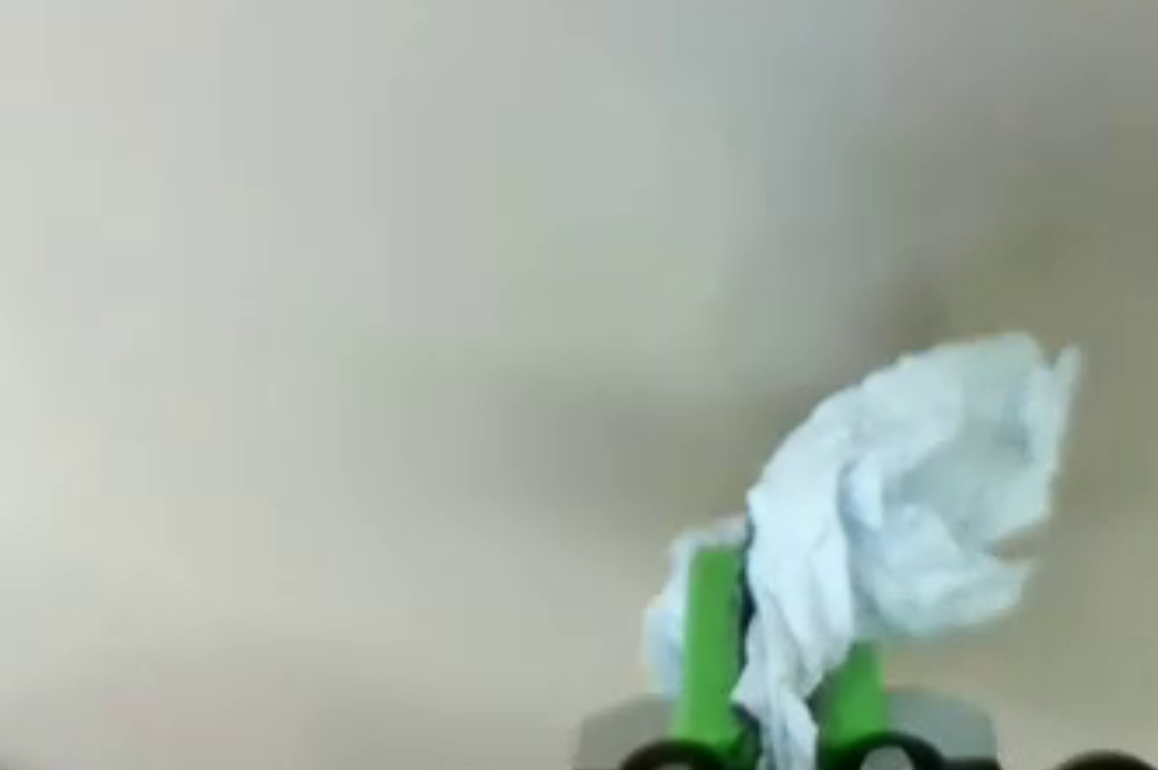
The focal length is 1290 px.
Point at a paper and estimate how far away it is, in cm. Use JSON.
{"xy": [883, 509], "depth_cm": 13.1}
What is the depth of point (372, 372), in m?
0.207
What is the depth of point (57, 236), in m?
0.212
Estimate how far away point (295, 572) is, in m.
0.222
